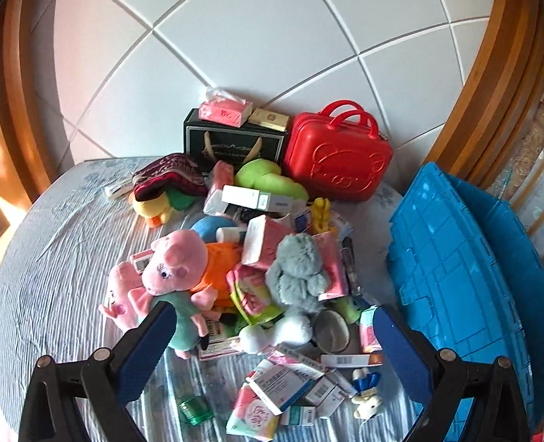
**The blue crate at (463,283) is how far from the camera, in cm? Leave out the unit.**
28.7

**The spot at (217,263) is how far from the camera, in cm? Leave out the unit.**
38.7

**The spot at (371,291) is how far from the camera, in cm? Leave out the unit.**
53.1

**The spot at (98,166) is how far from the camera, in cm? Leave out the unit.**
65.1

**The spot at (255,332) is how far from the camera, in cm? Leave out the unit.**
35.6

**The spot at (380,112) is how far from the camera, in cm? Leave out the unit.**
72.3

